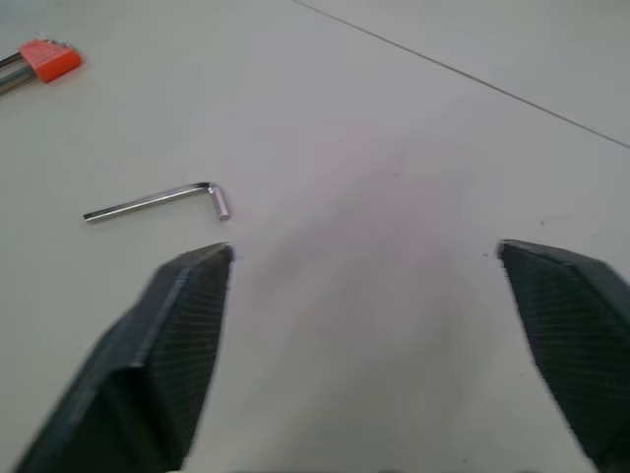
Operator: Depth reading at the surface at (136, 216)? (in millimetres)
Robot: 195 millimetres
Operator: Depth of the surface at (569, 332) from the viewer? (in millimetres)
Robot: 73 millimetres
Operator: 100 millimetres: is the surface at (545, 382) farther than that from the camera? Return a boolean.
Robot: False
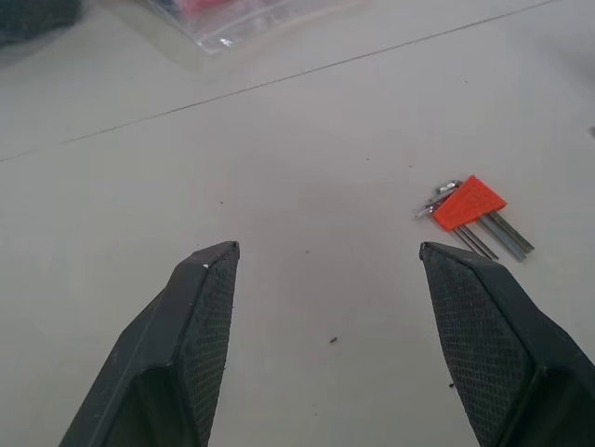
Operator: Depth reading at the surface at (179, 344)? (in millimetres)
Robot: 60 millimetres
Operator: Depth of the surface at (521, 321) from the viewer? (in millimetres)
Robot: 63 millimetres
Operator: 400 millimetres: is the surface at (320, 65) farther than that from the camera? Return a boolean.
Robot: False
